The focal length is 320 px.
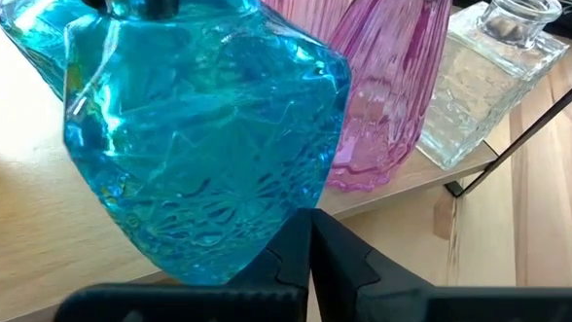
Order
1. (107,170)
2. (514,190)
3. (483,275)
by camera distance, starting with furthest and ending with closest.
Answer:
1. (514,190)
2. (483,275)
3. (107,170)

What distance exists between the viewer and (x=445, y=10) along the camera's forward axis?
120 mm

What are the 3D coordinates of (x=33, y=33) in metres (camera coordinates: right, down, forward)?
(-0.083, -0.042, 0.103)

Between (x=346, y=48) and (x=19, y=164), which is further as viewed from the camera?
(x=19, y=164)

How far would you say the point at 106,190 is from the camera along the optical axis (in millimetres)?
73

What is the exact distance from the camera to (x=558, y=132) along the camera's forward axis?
0.987 ft

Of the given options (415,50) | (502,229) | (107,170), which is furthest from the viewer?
(502,229)

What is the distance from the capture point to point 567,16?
40.3 centimetres

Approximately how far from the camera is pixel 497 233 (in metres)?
0.224

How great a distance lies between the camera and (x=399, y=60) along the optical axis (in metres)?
0.133

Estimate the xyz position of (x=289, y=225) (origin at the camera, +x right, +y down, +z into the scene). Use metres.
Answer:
(0.001, 0.018, 0.089)

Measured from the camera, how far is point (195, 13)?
0.240 feet

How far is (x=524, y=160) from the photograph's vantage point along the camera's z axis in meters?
0.273

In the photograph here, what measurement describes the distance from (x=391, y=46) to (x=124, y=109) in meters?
0.106

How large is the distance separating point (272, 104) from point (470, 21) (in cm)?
13.6

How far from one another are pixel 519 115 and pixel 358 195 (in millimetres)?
237

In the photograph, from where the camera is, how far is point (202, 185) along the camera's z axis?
0.261 feet

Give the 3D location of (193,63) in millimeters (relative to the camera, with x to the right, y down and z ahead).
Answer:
(-21, -22, 72)

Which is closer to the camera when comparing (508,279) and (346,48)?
(346,48)

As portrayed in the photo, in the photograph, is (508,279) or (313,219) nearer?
(313,219)
